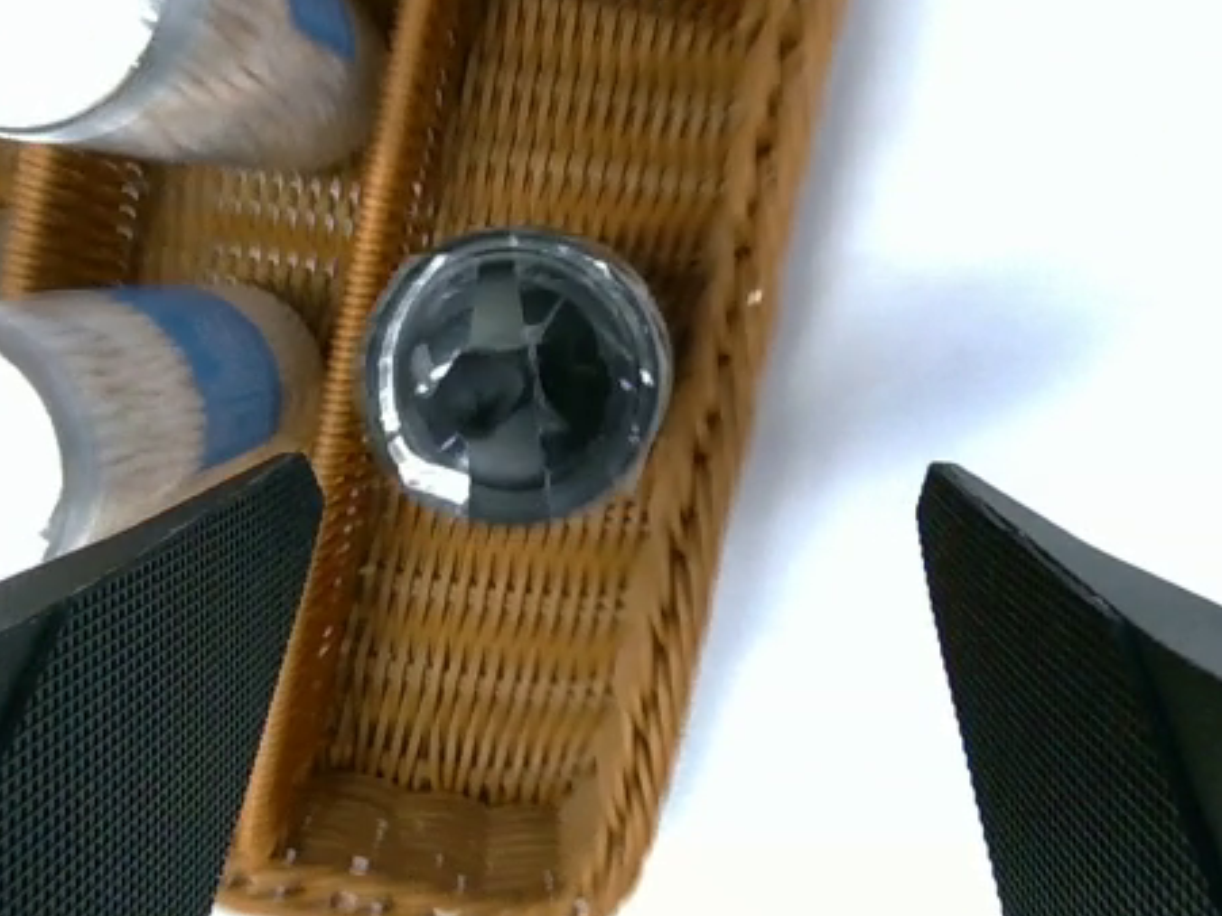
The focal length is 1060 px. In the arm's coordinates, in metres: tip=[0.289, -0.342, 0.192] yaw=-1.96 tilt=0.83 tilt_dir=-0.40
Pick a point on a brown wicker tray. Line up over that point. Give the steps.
Brown wicker tray: pixel (716, 505)
Going straight down, the gripper lands at: (634, 379)
Error right in the picture ≈ 0.021 m
Error up in the picture ≈ -0.027 m
Picture right, in the arm's axes = (cos(yaw), sin(yaw)) = (cos(-1.96), sin(-1.96)) = (-0.379, -0.925)
Picture up, in the arm's axes = (-sin(yaw), cos(yaw)) = (0.925, -0.379)
Move = error right · picture right + error up · picture up = 0.021 · (-0.379, -0.925) + (-0.027) · (0.925, -0.379) = (-0.033, -0.009) m
New position = tip + move = (0.289, -0.342) + (-0.033, -0.009) = (0.256, -0.351) m
Distance to move = √((-0.033)² + (-0.009)²) = 0.034 m
Lined up before the move (within 0.02 m)? 0.034 ≥ 0.02, so no
